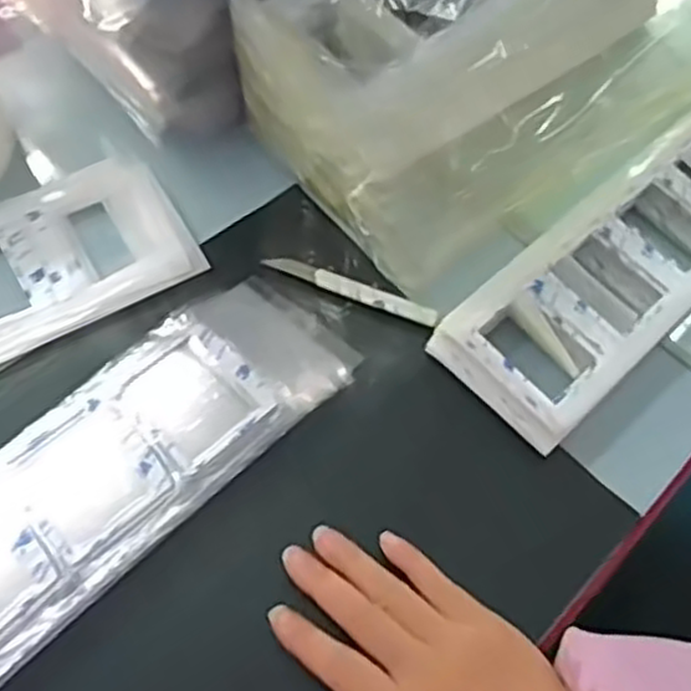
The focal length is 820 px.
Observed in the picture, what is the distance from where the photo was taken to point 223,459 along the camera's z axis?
43.0 cm

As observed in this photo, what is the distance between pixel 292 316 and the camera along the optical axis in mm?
484

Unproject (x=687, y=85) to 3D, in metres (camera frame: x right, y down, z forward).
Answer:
(0.243, -0.184, 0.554)

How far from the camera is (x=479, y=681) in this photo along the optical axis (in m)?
0.38

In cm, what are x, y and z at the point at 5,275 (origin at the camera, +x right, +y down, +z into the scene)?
(-19.2, -4.1, 48.9)

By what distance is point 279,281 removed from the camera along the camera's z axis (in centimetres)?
50.2

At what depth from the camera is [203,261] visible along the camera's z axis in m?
0.50

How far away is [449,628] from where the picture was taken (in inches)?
15.39

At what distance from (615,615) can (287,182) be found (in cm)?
46.6

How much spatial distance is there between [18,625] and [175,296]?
18.9 centimetres

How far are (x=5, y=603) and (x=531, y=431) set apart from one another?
271 millimetres

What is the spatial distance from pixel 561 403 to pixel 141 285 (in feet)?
0.82

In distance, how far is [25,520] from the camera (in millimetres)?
418

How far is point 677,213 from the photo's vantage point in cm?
50.8

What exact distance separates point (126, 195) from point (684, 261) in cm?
35.7

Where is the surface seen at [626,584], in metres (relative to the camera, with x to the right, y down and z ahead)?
(0.250, 0.211, 0.718)

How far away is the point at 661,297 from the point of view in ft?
1.55

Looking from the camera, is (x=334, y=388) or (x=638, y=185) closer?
(x=334, y=388)

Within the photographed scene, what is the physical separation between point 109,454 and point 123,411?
22 mm
